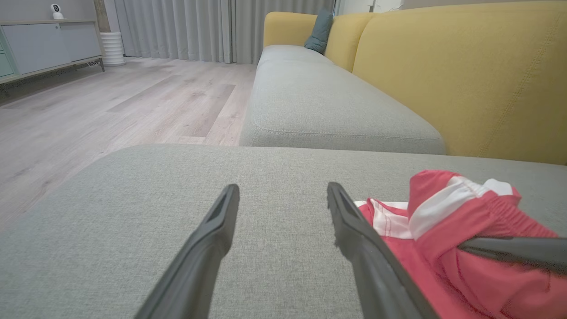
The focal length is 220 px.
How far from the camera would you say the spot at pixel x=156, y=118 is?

1.407 m

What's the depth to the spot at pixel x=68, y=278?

0.167 m

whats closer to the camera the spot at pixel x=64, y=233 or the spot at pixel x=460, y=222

The spot at pixel x=460, y=222

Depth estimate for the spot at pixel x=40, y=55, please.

1.669 m

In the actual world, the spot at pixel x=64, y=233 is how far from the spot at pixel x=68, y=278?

0.063 m

